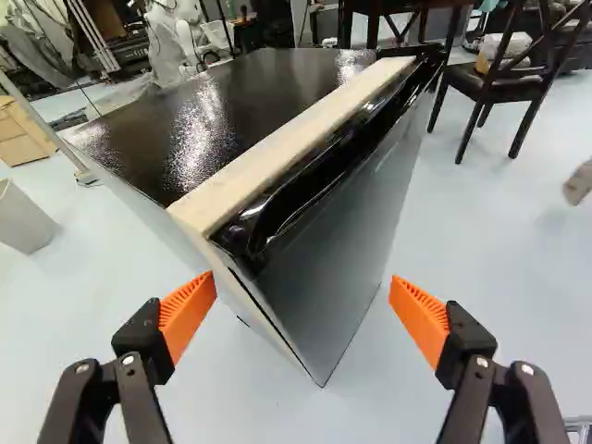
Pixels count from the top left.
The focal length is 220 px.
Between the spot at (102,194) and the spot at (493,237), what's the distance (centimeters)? 254.1 cm
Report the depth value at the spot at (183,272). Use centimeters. 110.0 cm
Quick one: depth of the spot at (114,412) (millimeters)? 753 mm
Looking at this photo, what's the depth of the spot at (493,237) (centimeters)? 103.0 cm
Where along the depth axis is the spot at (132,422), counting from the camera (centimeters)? 7.8 cm
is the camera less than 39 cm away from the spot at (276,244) yep
